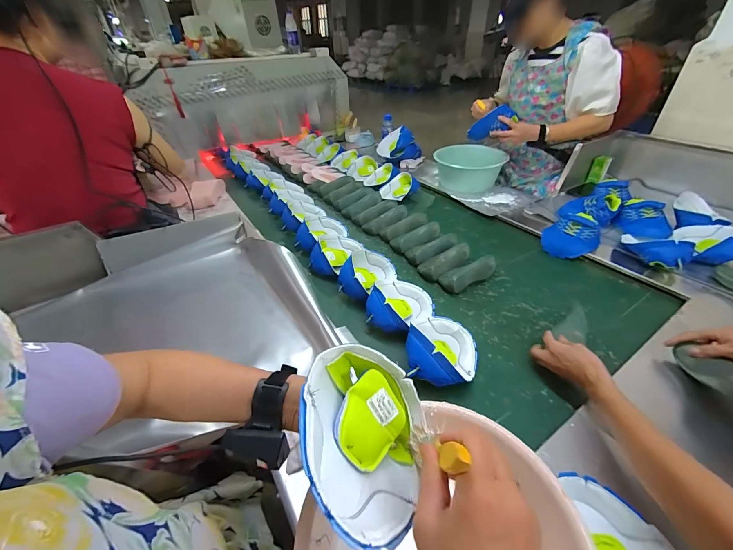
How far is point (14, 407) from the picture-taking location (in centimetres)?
19.7

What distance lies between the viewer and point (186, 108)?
1.765 metres

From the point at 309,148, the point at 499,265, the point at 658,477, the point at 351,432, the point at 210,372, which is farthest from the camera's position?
the point at 309,148

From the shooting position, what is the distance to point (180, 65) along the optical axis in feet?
5.480

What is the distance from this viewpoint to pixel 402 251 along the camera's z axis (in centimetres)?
106.1

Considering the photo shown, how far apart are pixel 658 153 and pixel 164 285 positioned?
1.937 m

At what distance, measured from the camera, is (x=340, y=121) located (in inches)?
88.31

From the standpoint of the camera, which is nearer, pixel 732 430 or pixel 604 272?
pixel 732 430

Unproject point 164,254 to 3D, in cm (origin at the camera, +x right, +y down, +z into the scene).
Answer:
(-60.6, -6.2, 94.3)

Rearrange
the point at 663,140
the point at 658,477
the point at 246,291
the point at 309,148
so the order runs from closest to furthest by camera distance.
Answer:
the point at 658,477 < the point at 246,291 < the point at 663,140 < the point at 309,148

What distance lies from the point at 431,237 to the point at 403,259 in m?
0.132

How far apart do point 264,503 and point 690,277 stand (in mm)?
1203

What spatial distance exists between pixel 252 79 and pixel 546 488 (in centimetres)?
226.7

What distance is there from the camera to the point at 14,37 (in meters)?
0.761

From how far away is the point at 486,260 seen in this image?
2.965 feet

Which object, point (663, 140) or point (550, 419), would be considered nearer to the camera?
point (550, 419)

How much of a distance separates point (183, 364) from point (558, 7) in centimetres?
152.1

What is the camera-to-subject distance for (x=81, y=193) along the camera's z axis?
32.82 inches

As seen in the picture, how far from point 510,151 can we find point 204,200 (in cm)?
137.2

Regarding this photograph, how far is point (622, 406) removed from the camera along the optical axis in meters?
0.475

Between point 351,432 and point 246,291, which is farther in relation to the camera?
point 246,291

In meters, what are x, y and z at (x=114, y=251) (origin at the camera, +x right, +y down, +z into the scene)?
(-0.708, -0.067, 0.881)

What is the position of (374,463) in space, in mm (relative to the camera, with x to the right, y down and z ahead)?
(8, 175, 291)
